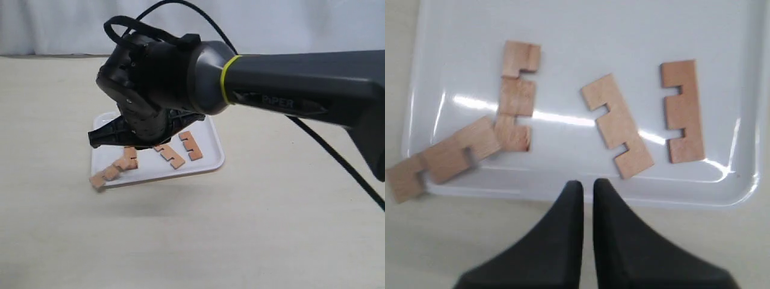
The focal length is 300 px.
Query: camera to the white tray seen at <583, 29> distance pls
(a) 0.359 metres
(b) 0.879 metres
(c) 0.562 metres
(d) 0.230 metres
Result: d
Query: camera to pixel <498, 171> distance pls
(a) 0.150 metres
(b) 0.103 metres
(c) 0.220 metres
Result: c
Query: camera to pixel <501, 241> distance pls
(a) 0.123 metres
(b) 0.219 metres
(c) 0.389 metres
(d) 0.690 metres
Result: b
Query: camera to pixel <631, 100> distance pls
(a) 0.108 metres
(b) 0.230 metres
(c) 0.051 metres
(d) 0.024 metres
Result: b
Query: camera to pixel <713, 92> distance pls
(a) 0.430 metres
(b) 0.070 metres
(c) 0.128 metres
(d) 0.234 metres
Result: d
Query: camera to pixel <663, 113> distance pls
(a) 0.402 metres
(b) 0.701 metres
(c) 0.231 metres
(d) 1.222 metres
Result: c
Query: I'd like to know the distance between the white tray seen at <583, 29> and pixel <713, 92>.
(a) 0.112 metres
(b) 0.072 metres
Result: a
